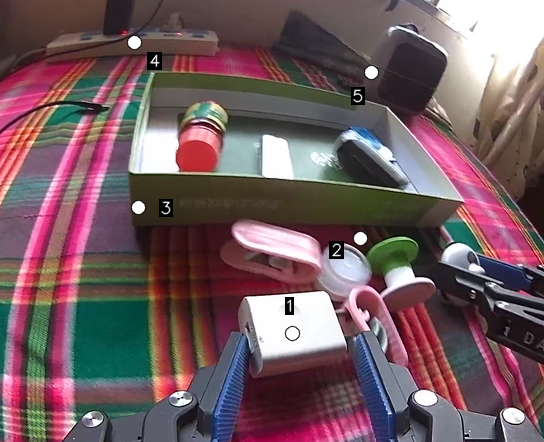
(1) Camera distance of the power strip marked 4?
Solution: 33.8 cm
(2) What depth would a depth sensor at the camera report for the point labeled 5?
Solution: 39.1 cm
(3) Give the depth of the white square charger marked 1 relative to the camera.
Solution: 11.1 cm
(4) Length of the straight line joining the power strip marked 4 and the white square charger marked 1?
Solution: 42.1 cm
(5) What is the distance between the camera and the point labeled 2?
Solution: 19.7 cm
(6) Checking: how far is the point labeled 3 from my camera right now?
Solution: 14.5 cm
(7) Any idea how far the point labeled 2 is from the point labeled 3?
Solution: 13.8 cm
